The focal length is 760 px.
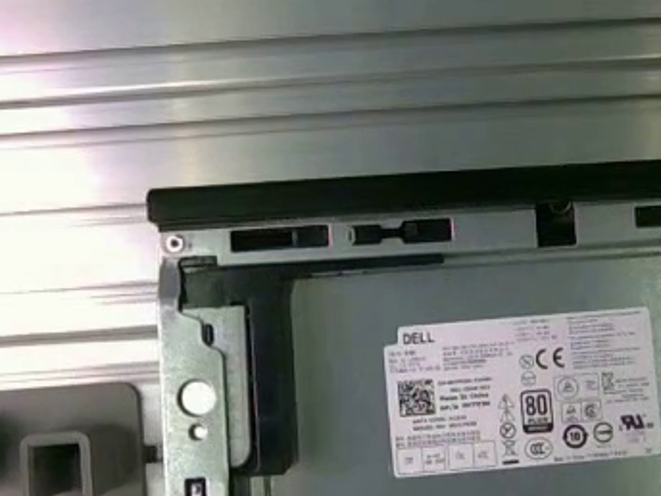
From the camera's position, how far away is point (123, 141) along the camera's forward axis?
1.283 feet

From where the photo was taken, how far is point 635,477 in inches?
8.14

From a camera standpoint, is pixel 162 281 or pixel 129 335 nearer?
pixel 162 281

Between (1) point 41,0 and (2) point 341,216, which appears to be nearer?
(2) point 341,216

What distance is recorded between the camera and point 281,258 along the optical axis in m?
0.21

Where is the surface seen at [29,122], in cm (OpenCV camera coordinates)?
(-15.0, -6.2, 39.5)

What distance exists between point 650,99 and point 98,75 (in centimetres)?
27.9

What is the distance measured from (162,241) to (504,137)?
0.22m

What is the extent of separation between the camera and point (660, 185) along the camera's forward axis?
0.679 feet

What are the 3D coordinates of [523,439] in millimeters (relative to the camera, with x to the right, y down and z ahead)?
(55, 54, 210)

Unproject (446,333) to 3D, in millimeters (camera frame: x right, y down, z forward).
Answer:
(33, 24, 214)

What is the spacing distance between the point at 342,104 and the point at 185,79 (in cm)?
8.0

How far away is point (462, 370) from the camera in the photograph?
0.21 metres

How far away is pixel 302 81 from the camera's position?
15.39 inches

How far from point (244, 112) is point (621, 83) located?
0.19 meters

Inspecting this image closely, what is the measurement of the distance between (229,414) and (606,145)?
0.860 ft

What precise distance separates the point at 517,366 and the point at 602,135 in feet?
0.69

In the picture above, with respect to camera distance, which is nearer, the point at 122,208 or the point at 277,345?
the point at 277,345

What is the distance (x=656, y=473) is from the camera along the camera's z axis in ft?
0.68

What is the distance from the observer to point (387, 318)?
8.48 inches

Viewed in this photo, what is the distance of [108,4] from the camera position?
1.314 ft
